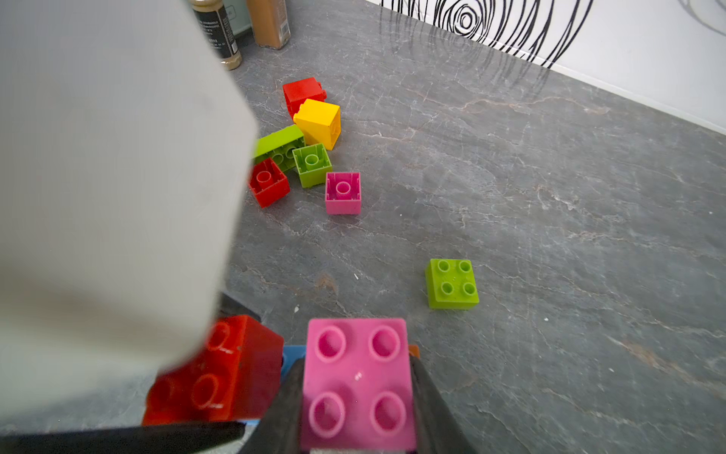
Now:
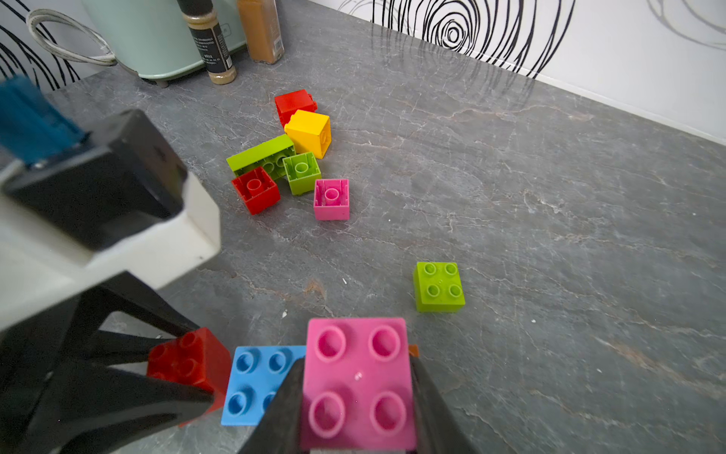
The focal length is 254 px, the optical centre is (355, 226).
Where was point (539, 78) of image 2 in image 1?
[554, 68]
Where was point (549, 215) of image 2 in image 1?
[563, 212]
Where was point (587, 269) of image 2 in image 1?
[601, 268]
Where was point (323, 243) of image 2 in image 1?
[334, 237]
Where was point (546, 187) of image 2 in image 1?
[560, 183]
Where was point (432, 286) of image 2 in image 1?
[446, 283]
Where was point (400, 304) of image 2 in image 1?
[412, 300]
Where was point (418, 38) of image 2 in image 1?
[428, 23]
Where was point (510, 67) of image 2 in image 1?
[524, 56]
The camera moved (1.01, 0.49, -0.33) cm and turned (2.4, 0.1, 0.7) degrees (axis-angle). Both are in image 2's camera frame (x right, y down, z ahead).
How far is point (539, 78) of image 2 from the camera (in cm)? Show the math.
In image 1: (554, 68)
Lens distortion: small, but non-square pixels can throw off triangulation
Depth by eye ≈ 38.5 cm
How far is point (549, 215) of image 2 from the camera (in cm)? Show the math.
In image 1: (563, 212)
Lens distortion: small
Without the rotation = (563, 212) rotated by (-2.4, -0.1, -0.7) degrees = (562, 220)
Disparity in x = 562 - 549 = 13 px
Pixels from centre = 562 - 355 = 207 px
Depth = (focal length · move right - pixels from centre · move ahead) / disparity = (254 · 1.01 - 207 · (-0.33)) / 13 = (256.54 - (-68.31)) / 13 = 324.85 / 13 = 25.0 cm
